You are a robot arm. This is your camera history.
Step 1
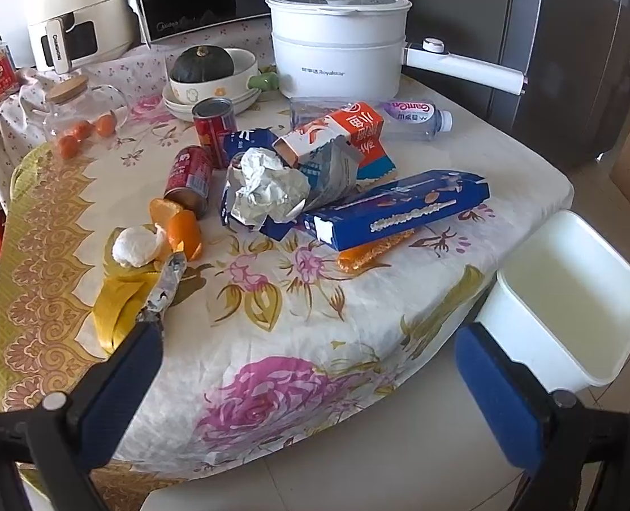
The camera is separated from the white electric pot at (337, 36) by four hundred eleven millimetres.
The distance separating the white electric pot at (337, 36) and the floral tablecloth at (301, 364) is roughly four hundred fifteen millimetres.
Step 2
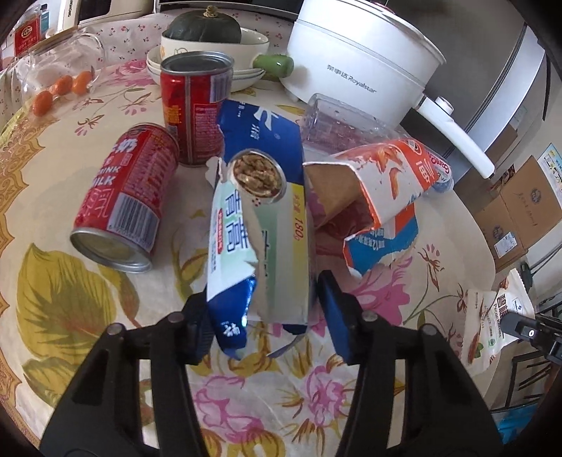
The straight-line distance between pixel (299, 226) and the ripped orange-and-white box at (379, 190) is forty-six millimetres.
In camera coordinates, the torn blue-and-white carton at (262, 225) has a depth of ninety-two millimetres.
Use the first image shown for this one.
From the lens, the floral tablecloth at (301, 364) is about two hundred seventy-seven millimetres away.
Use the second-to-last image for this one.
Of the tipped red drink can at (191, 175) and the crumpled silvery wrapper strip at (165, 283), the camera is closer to the crumpled silvery wrapper strip.
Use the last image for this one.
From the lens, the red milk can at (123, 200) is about eighty-four millimetres away.
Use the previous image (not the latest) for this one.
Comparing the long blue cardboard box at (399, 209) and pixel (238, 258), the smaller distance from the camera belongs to the long blue cardboard box at (399, 209).
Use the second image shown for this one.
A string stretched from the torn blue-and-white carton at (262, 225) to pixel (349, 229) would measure one hundred five millimetres.
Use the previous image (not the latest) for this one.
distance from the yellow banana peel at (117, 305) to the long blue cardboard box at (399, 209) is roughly two hundred fifty-three millimetres
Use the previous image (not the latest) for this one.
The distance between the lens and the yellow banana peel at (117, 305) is two hundred fifty-five millimetres.
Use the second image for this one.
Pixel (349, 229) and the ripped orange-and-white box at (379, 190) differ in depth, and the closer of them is the ripped orange-and-white box at (379, 190).
